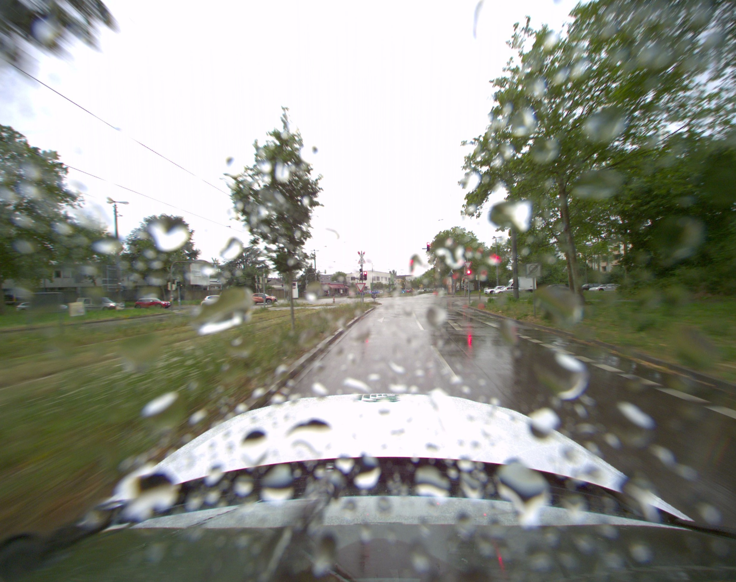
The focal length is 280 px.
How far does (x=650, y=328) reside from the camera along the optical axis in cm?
745

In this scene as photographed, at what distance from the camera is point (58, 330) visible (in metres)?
10.6

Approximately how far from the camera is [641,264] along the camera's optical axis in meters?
19.6

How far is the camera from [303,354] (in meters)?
6.28

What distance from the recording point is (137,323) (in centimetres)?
1250

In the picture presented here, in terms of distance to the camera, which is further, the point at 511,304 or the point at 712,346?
the point at 511,304

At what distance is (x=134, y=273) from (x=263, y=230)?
59268 millimetres

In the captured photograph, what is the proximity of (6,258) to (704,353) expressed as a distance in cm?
5216

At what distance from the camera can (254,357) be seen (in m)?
5.45

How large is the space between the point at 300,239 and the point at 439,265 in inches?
2388

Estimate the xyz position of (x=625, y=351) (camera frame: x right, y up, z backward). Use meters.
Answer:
(5.83, -1.41, -6.37)

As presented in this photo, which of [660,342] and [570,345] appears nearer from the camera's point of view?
[660,342]

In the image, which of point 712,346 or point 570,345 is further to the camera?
point 570,345

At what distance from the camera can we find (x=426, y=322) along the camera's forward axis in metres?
12.7

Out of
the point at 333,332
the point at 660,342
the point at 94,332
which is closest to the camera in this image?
the point at 660,342

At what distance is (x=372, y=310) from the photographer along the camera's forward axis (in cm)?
2112

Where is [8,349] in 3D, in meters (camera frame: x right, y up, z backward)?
(-10.36, -1.68, -7.84)

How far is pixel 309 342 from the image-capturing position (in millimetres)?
7380

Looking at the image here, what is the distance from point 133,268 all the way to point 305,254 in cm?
5581

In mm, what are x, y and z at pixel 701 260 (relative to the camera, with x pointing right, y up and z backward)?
(18274, 1608, -15329)

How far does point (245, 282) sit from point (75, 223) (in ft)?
108

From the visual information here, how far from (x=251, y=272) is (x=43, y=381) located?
61731 mm

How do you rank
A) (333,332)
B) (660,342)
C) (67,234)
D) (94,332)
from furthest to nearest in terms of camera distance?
1. (67,234)
2. (94,332)
3. (333,332)
4. (660,342)
